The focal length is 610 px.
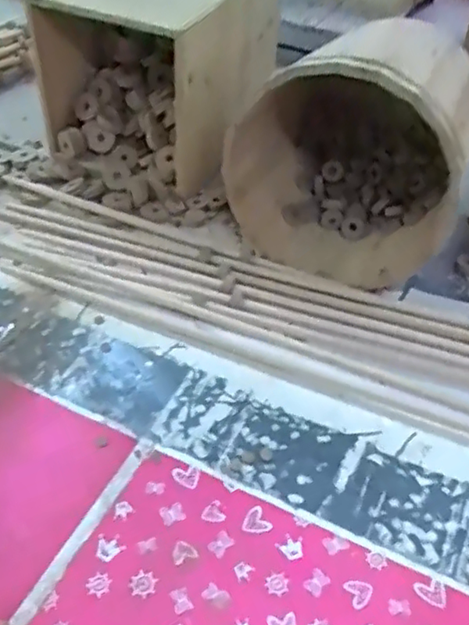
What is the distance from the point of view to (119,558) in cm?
43.7

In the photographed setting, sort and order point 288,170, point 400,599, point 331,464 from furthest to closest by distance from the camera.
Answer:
point 288,170, point 331,464, point 400,599

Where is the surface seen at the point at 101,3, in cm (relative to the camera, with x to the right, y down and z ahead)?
(-15.4, -35.5, 70.7)

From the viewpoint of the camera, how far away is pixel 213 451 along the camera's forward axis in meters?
0.504

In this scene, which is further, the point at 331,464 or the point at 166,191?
the point at 166,191

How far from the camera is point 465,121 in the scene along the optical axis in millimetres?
576

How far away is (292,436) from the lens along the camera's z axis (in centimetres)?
52.1

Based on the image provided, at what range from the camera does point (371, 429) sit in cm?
52.8

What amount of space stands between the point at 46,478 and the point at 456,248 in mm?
515

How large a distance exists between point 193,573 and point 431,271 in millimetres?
414

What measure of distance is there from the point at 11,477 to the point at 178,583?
0.164m

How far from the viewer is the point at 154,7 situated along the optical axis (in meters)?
0.786

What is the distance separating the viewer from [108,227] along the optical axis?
710mm

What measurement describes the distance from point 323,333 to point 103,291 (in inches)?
9.15

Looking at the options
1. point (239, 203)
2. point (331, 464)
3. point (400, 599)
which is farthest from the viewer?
point (239, 203)

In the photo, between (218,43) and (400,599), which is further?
(218,43)

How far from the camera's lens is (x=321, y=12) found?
2.276 m

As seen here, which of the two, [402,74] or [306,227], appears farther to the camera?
[306,227]

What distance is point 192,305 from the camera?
607 millimetres

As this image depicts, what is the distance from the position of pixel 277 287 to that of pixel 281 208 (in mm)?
103

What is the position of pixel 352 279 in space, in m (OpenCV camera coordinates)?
(0.125, -0.035, 0.652)

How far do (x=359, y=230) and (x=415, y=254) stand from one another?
8.2 centimetres

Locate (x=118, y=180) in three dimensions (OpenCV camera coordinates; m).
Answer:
(-0.140, -0.158, 0.731)
